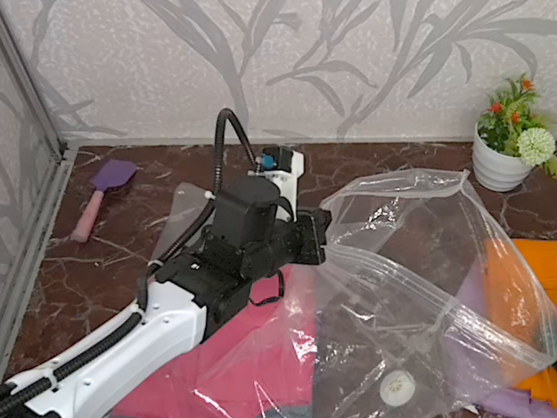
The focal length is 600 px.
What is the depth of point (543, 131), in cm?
102.8
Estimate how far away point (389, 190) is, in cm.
86.5
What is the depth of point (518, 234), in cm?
109.5
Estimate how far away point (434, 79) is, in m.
1.17
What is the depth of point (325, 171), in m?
1.19
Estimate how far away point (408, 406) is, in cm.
85.7
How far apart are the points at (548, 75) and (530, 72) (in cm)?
3.9
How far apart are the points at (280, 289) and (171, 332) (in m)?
0.22
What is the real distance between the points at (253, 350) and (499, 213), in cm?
54.1
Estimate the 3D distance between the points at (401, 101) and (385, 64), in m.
0.10
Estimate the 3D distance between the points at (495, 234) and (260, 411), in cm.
40.2
